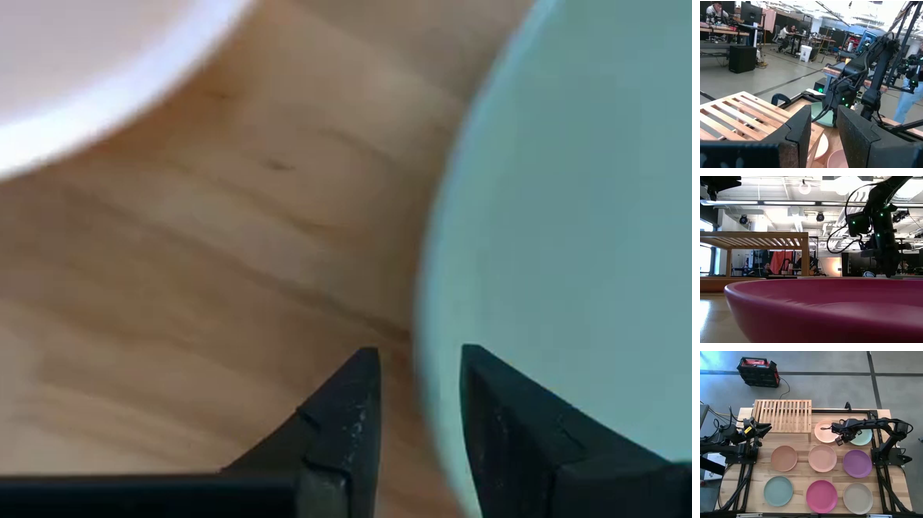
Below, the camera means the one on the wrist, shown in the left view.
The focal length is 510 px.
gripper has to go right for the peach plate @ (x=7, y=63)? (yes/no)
No
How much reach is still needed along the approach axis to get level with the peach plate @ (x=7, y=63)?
1.2 cm
